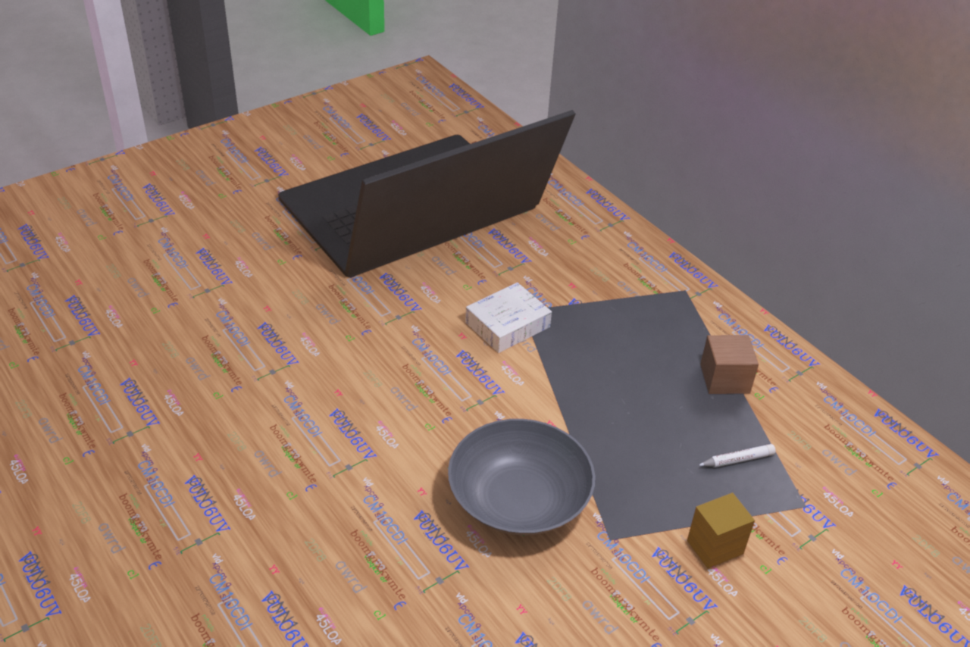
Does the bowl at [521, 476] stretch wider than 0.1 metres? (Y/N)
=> Y
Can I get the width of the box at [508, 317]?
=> 0.09 metres
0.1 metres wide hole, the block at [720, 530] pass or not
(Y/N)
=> Y
